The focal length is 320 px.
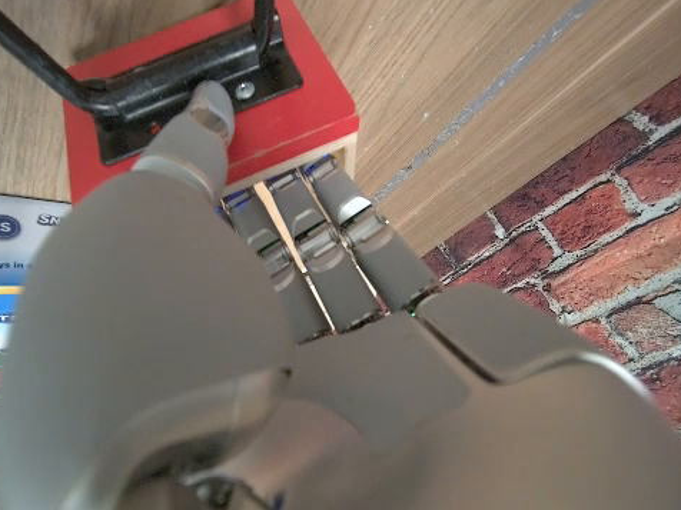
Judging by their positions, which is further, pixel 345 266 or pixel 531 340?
pixel 345 266

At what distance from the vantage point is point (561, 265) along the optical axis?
49.9 cm

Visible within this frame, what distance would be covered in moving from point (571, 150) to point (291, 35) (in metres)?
0.497

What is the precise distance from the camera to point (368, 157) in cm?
32.4

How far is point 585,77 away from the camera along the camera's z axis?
0.369m

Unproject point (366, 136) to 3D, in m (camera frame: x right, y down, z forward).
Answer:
(0.021, -0.099, 0.298)

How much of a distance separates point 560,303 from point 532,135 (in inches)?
8.78

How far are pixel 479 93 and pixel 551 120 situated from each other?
146mm

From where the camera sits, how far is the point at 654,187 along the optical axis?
450mm

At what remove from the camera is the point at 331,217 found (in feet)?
0.402

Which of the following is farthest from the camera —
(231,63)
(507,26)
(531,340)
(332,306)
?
(507,26)

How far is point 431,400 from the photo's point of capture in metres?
0.059

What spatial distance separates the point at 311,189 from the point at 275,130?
0.084ft

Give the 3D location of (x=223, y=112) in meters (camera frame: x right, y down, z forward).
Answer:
(-0.042, -0.047, 0.109)

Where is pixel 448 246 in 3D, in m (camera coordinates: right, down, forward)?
(0.186, -0.013, 0.604)

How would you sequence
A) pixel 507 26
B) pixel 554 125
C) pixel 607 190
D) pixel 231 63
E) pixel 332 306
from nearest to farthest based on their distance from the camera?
pixel 332 306 < pixel 231 63 < pixel 507 26 < pixel 554 125 < pixel 607 190

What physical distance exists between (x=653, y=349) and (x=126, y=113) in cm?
57.5

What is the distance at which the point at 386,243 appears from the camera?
4.34 inches

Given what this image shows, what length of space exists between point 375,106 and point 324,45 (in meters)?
0.076

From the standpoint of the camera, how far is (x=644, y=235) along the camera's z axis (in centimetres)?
45.2

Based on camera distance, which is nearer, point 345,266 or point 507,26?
point 345,266

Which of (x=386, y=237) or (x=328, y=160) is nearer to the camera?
(x=386, y=237)

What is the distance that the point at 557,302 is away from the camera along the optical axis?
50.0 cm
